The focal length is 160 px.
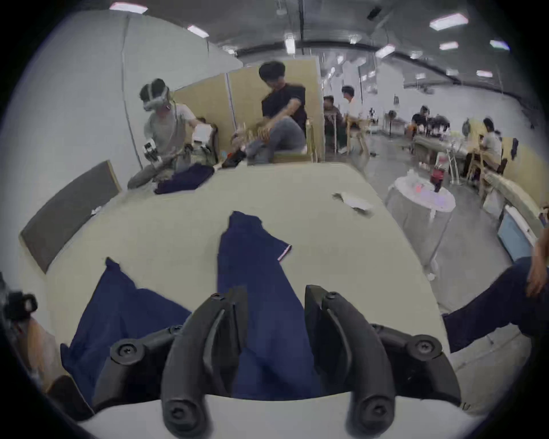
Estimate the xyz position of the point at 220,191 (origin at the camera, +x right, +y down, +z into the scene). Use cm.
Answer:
(-21.7, -11.4, 62.6)

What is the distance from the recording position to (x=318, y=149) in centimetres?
147.3

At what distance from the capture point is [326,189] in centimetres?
53.8

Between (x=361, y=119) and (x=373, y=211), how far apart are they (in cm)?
267.6

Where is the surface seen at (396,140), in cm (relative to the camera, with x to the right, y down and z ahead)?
(420.5, -275.0, 414.8)

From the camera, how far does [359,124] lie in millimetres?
2219

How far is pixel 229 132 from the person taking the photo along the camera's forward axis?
167.3cm

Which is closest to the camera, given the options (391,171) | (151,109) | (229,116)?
(151,109)

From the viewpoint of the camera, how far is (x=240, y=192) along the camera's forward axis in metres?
0.591

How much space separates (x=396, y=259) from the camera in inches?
10.36

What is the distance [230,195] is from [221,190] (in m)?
0.088

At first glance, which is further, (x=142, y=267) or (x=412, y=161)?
(x=412, y=161)

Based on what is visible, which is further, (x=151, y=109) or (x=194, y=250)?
(x=151, y=109)

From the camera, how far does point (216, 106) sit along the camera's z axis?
4.930ft

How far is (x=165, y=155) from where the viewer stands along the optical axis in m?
1.164

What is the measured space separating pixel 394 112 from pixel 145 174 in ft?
24.843

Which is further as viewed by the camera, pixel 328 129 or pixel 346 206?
pixel 328 129

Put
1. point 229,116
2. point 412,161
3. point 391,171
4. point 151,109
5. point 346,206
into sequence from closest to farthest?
point 346,206 → point 151,109 → point 229,116 → point 391,171 → point 412,161

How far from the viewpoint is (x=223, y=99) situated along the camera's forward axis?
57.47 inches

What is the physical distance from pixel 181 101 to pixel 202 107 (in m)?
0.334

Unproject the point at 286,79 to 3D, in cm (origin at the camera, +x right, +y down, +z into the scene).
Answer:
(11.6, -138.6, 121.1)

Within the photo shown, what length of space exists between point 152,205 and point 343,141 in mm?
2978

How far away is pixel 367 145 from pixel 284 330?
3149 millimetres
